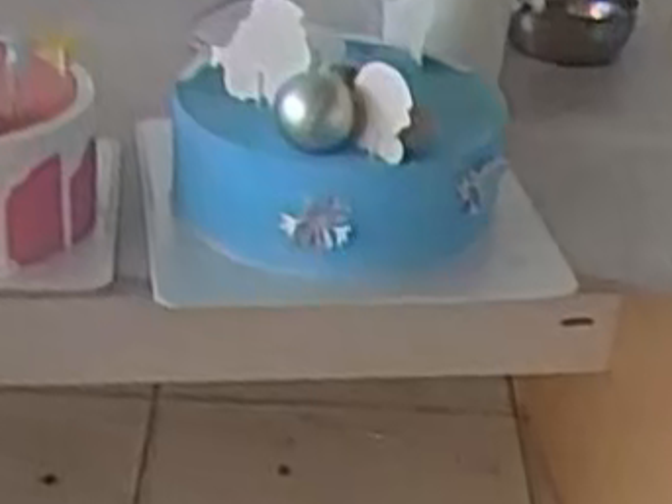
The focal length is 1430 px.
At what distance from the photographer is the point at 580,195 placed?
107.0 cm

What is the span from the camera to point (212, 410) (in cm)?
152.8

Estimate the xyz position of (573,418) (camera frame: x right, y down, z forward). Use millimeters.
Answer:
(238, 168, 1427)

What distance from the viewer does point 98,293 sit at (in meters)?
0.88

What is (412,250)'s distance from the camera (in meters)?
0.91

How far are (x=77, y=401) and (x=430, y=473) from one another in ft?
1.26

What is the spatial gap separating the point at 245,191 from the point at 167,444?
25.96 inches

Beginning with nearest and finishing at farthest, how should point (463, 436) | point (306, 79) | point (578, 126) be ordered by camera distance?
1. point (306, 79)
2. point (578, 126)
3. point (463, 436)

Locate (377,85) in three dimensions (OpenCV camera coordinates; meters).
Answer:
(0.024, -0.097, 0.843)

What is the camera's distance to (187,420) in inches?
60.07

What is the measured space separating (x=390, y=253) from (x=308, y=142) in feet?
0.31

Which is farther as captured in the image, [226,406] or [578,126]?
[226,406]

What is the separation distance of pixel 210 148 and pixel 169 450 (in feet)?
2.16

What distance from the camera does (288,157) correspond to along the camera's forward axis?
0.87 m

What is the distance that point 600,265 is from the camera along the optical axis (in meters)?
0.99

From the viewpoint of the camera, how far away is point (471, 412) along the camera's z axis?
1.49 metres

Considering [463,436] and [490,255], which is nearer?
[490,255]

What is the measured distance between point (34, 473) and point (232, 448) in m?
0.20

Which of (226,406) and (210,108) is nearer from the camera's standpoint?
(210,108)

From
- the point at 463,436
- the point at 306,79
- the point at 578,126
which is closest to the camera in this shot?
the point at 306,79

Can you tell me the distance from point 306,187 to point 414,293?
3.93 inches

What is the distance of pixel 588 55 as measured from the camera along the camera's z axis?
1262 mm

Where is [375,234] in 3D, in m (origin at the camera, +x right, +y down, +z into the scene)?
(0.024, -0.011, 0.881)
